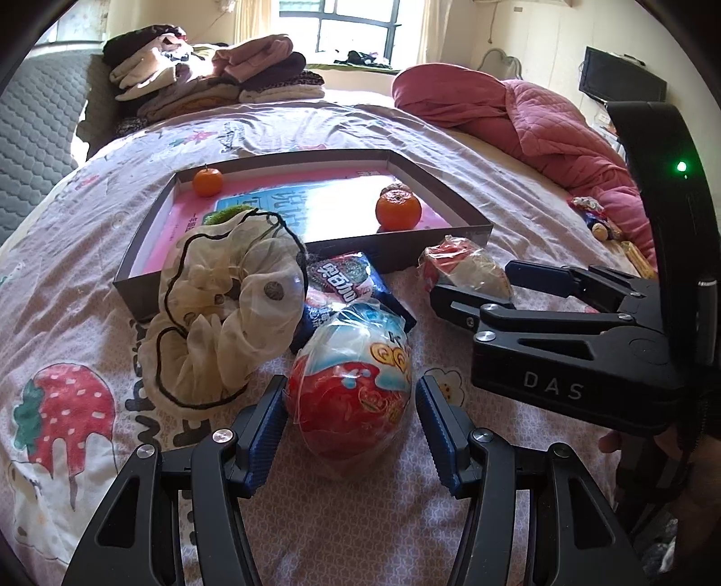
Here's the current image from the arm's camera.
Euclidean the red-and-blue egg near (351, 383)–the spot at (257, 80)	1.282 meters
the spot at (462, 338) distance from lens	0.167 meters
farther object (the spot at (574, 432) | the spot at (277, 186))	the spot at (277, 186)
